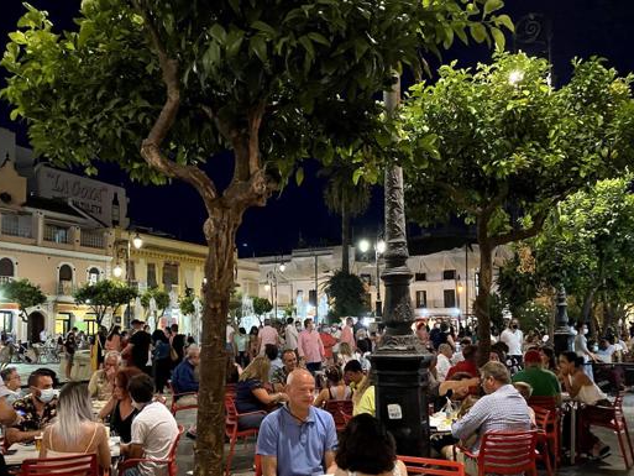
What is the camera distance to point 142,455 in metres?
5.36

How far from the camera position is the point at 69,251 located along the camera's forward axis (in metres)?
42.6

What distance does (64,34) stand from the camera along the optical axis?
4.79 meters

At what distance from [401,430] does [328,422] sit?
2.19 meters

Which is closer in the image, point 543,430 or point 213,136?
point 213,136

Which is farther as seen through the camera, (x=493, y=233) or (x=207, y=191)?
(x=493, y=233)

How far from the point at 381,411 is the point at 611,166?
5183 millimetres

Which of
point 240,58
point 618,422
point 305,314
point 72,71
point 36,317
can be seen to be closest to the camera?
point 240,58

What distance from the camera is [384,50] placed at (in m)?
3.73

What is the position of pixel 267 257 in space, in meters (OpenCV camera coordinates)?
(-5.85, 2.34, 76.17)

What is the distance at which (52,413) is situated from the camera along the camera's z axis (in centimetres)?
692

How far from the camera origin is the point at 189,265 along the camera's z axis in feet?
177

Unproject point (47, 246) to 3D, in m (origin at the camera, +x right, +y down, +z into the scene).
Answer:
(-17.20, 0.55, 40.94)

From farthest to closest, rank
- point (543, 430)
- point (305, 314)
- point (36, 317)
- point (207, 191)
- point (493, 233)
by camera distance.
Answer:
1. point (305, 314)
2. point (36, 317)
3. point (493, 233)
4. point (543, 430)
5. point (207, 191)

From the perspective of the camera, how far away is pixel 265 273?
2736 inches

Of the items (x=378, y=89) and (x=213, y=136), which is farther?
(x=213, y=136)

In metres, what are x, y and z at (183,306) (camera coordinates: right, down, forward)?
(-8.74, 4.45, 42.10)

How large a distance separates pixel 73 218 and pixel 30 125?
4038 centimetres

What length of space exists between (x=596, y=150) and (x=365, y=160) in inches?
201

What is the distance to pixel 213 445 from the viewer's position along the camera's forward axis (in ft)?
12.4

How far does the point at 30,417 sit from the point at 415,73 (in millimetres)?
5299

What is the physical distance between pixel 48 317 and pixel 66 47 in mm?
38989

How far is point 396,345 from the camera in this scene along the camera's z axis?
266 inches
